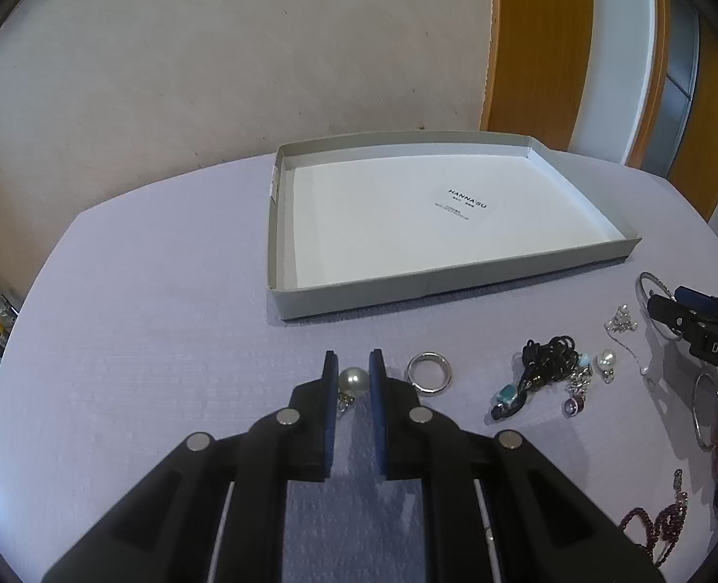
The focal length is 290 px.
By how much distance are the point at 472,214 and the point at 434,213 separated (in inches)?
1.30

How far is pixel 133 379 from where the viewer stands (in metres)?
0.14

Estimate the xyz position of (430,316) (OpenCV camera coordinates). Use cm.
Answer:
(4.0, 1.4, 16.1)

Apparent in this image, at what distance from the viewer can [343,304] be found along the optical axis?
15.4 centimetres

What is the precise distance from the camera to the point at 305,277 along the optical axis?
0.591ft

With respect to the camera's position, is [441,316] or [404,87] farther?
[404,87]

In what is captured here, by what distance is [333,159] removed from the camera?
274 millimetres

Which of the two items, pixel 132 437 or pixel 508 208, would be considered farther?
pixel 508 208

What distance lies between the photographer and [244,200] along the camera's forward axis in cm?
24.4

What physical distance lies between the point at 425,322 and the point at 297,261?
9.0 centimetres

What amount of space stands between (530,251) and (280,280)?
0.18 metres

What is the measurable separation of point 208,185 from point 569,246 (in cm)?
35.1

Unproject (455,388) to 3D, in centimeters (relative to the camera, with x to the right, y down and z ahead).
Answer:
(4.8, 4.8, 13.4)

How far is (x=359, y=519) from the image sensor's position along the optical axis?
0.317 ft

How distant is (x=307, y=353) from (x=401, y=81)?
12.32 inches

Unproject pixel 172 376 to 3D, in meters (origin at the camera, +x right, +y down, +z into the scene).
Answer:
(-0.106, 0.049, 0.138)

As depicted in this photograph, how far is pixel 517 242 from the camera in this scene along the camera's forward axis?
19.7 cm

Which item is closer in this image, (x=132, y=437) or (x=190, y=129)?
(x=132, y=437)

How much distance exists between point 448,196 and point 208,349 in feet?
0.71

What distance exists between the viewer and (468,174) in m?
0.26

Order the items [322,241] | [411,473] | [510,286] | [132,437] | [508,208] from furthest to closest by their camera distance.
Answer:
[508,208]
[322,241]
[510,286]
[132,437]
[411,473]

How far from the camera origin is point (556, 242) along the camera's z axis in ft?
0.65

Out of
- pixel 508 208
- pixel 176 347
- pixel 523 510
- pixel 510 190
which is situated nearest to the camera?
pixel 523 510
